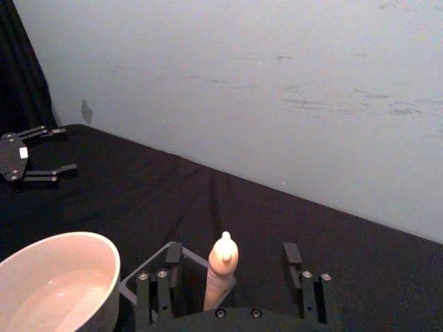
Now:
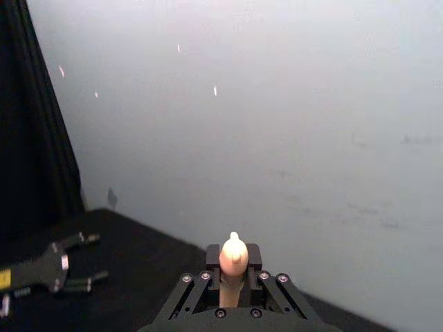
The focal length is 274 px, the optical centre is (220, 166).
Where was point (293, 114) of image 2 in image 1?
out of view
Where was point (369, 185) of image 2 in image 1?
[385, 59]
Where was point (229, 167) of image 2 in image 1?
[218, 56]
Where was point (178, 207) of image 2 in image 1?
[159, 114]
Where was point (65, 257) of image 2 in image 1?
[24, 148]
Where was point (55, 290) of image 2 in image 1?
[13, 179]
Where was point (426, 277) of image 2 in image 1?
[432, 165]
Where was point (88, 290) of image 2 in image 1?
[53, 180]
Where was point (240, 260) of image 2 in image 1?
moved
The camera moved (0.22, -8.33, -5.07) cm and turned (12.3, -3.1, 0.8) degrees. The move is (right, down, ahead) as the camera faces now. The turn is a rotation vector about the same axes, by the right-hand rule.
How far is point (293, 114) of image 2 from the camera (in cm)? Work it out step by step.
Same point in image 1: out of view, so can't triangulate
Depth ≈ 41.0 cm
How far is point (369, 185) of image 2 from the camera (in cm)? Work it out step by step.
Same point in image 1: (385, 59)
Lens distortion: small
Corrected for the turn = (385, 59) rotated by (-12.3, 3.1, -0.8) degrees = (394, 118)
Shift in y = 118 − 185 = -67 px
Pixels from centre = 118 − 166 = -48 px
Depth = (focal length × move down − pixels from centre × move ahead) ÷ shift = (274 × (-8.33) − (-48) × (-5.07)) ÷ (-67) = (-2282.42 − 243.36) ÷ (-67) = -2525.78 ÷ (-67) = 37.7 cm
